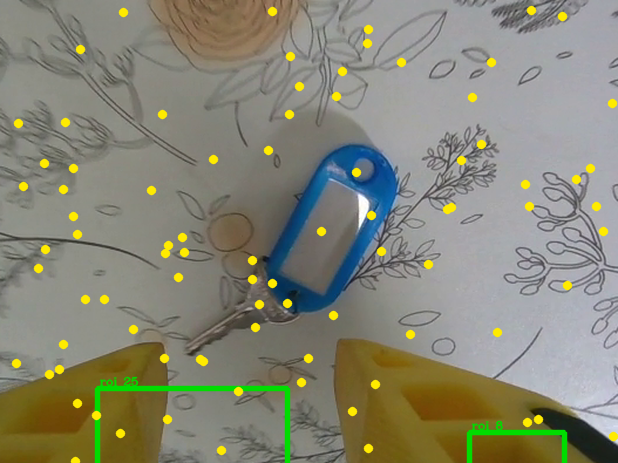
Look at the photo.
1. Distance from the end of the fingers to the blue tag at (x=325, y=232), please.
~0.043m
